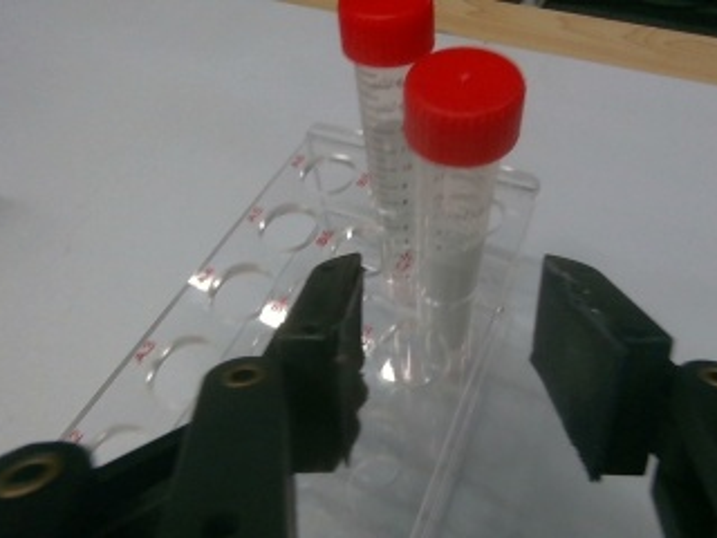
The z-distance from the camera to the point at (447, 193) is 91mm.
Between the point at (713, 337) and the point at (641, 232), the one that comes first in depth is the point at (713, 337).
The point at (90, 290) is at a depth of 228mm.
